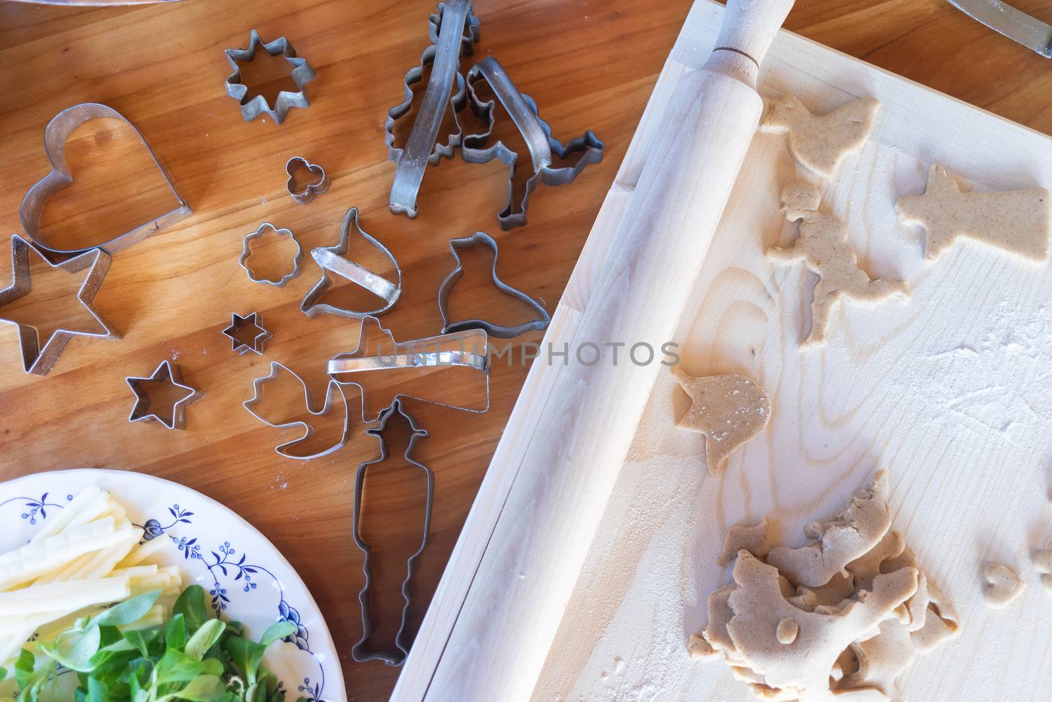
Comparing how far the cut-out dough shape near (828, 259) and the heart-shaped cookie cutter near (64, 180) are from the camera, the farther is the heart-shaped cookie cutter.
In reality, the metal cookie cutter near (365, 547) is 3.4 centimeters wide.
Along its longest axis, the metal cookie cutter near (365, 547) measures 12.3 centimeters.
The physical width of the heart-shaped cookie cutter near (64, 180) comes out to 7.6 centimeters.
